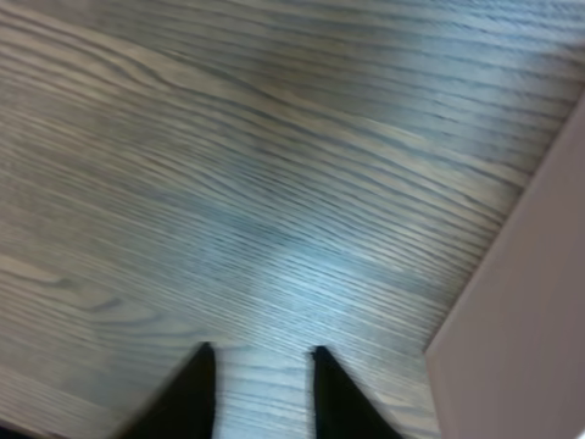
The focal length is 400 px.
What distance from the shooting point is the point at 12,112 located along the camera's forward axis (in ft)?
0.690

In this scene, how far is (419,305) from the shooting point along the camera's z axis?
0.230m

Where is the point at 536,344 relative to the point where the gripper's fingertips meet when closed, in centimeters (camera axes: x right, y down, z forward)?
(9.6, 1.2, 5.5)

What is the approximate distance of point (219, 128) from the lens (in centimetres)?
20.0

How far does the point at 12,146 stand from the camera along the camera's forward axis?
0.721 ft

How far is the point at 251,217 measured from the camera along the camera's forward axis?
0.220m

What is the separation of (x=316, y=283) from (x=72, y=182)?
0.510 feet

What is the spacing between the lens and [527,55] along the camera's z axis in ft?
0.557

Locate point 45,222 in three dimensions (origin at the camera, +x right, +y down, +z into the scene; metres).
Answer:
(-0.157, 0.002, 0.240)

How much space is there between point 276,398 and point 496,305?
16.7 centimetres

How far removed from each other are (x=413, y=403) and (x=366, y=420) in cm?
23.2

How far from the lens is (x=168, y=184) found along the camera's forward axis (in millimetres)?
217

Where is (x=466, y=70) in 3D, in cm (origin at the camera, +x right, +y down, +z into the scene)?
(7.5, -6.4, 17.5)

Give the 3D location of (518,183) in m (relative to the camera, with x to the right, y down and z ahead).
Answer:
(0.107, -0.017, 0.193)

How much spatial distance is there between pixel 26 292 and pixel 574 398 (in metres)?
0.312

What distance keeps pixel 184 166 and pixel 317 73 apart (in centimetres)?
8.5

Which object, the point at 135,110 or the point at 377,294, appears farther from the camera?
the point at 377,294

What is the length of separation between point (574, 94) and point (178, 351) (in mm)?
267

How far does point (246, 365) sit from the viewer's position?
0.887ft

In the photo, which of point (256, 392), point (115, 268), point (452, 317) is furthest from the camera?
point (256, 392)

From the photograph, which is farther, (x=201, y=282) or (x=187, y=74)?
(x=201, y=282)

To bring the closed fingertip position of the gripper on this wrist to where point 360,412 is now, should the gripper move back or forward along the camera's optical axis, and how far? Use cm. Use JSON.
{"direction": "back", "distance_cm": 3.2}

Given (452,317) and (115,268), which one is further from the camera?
(115,268)

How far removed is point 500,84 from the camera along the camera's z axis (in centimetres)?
17.6

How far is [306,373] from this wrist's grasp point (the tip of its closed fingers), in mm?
186

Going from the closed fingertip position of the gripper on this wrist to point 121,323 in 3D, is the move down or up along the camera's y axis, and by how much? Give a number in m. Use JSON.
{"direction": "down", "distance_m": 0.039}

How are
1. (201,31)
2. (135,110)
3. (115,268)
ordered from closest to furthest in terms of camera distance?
(201,31)
(135,110)
(115,268)
